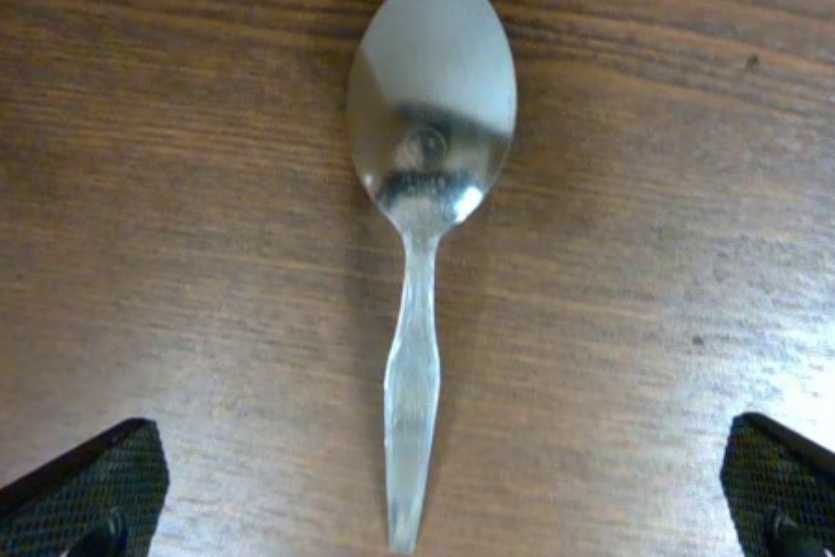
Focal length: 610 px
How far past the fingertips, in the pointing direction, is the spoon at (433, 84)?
Approx. 0.027 meters
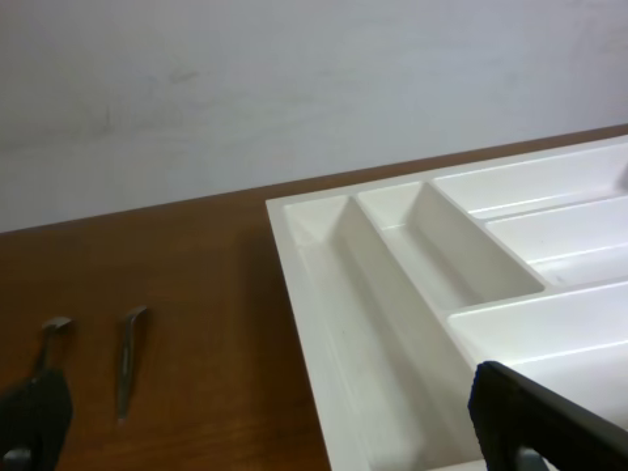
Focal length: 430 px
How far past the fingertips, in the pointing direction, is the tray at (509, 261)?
Approx. 0.207 meters
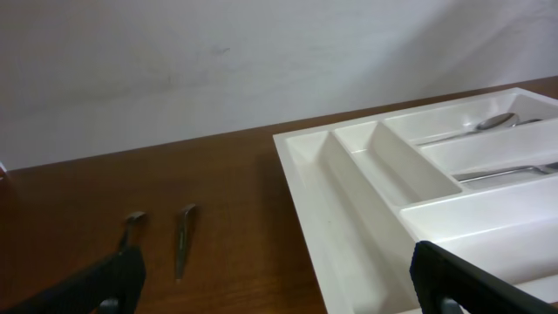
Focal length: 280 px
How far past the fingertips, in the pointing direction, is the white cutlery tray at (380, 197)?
Approx. 0.177 meters
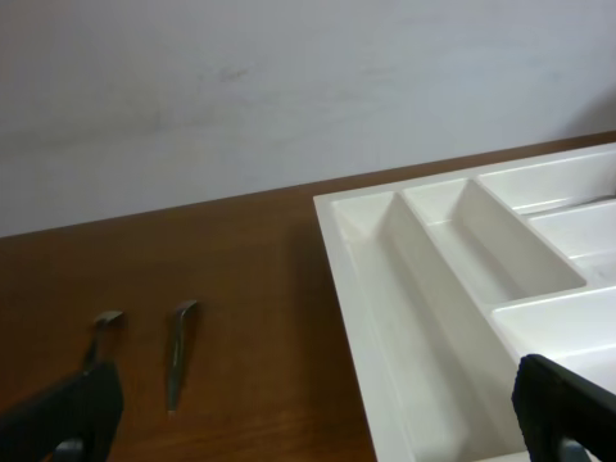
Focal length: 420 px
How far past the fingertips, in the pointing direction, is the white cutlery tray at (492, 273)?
Approx. 0.253 meters
